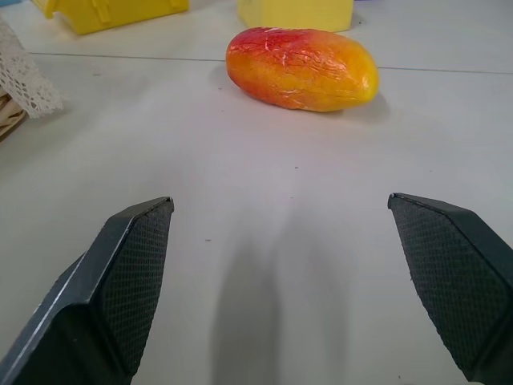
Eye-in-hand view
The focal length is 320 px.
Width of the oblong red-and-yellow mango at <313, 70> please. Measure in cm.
My estimate is 5.1 cm.

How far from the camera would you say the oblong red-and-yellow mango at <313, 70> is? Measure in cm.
About 19.9 cm.

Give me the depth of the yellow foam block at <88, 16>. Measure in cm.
Looks like 33.9 cm.

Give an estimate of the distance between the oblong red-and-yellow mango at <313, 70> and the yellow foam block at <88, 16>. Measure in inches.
Somewhere around 11.1 in.

